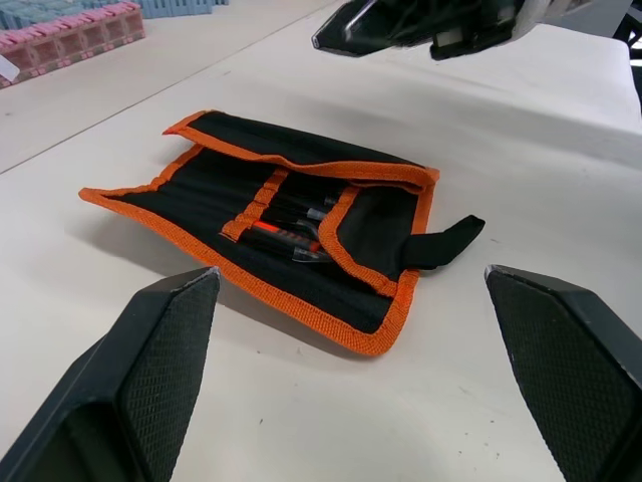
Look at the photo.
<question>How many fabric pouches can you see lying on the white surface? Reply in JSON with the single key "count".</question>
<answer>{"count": 1}</answer>
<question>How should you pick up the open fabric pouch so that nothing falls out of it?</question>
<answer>Fold it closed first, keeping it level.</answer>
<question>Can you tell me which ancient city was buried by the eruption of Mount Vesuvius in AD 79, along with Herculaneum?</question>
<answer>Pompeii was buried along with Herculaneum when Mount Vesuvius erupted in AD 79.</answer>
<question>Looking at this photo, would you say point (214,131) is nearer to the camera than point (389,272)? Return a boolean.</question>
<answer>false</answer>
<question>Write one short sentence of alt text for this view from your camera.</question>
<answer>A black fabric tool pouch with orange trim lies open on a white surface between two dark gripper fingers.</answer>
<question>Give the range difference of point (327,151) relative to point (321,451). Reply in plain English.</question>
<answer>11.4 centimeters farther.</answer>
<question>So how far away from us is the short black strap at (446,242) in this picture? Reply in plain English.</question>
<answer>About 21.6 centimeters.</answer>
